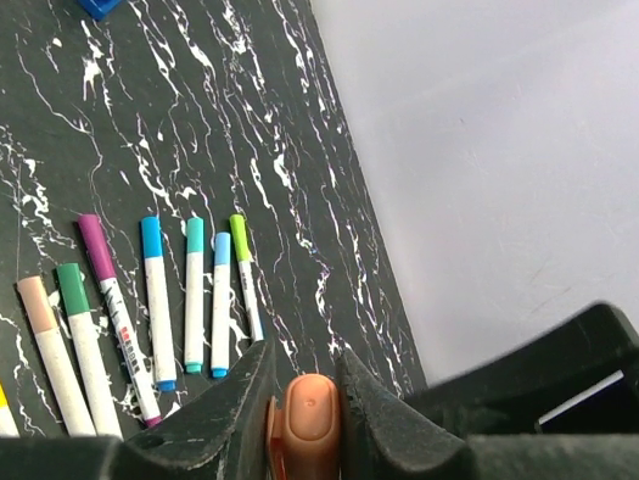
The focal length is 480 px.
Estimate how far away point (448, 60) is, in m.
0.679
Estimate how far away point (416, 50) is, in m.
0.695
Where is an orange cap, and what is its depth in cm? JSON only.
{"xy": [303, 431], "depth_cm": 11.0}
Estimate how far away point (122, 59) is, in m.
0.361
